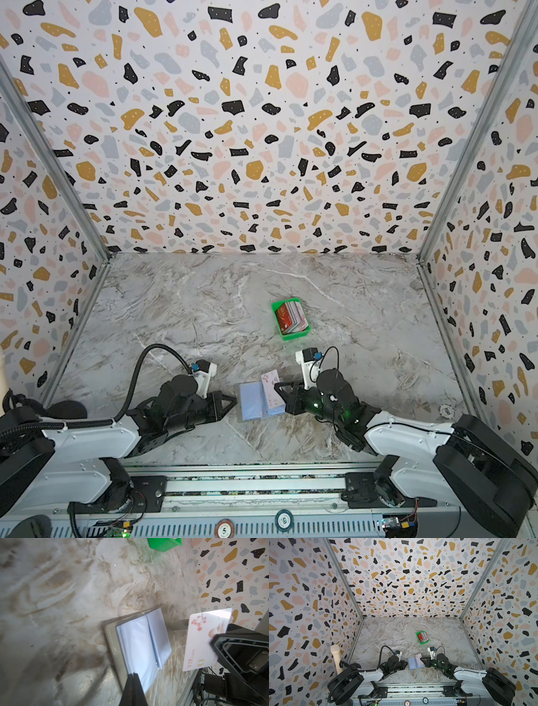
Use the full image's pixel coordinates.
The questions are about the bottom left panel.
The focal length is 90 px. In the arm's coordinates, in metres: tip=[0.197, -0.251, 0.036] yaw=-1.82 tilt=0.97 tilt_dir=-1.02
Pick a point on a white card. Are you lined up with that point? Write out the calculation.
White card: pixel (204, 640)
Going straight down, the gripper lands at: (118, 675)
Error right in the image ≈ 0.085 m
Error up in the image ≈ 0.037 m
Image right, in the arm's axes = (cos(yaw), sin(yaw)) = (cos(-1.82), sin(-1.82)) = (-0.247, -0.969)
Image up, in the arm's axes = (-sin(yaw), cos(yaw)) = (0.969, -0.247)
Move = error right × image right + error up × image up = 0.085 × (-0.247, -0.969) + 0.037 × (0.969, -0.247) = (0.015, -0.092) m
New position = tip + move = (0.197, -0.251) + (0.015, -0.092) = (0.212, -0.343) m
Distance to move = √(0.015² + (-0.092)²) = 0.093 m
Lined up (within 0.02 m)? 0.093 ≥ 0.02, so no
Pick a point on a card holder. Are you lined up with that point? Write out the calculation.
Card holder: pixel (139, 645)
Going straight down, the gripper lands at: (118, 675)
Error right in the image ≈ 0.031 m
Error up in the image ≈ 0.031 m
Image right, in the arm's axes = (cos(yaw), sin(yaw)) = (cos(-1.82), sin(-1.82)) = (-0.247, -0.969)
Image up, in the arm's axes = (-sin(yaw), cos(yaw)) = (0.969, -0.247)
Move = error right × image right + error up × image up = 0.031 × (-0.247, -0.969) + 0.031 × (0.969, -0.247) = (0.022, -0.038) m
New position = tip + move = (0.197, -0.251) + (0.022, -0.038) = (0.219, -0.289) m
Distance to move = √(0.022² + (-0.038)²) = 0.044 m
Lined up (within 0.02 m)? 0.044 ≥ 0.02, so no
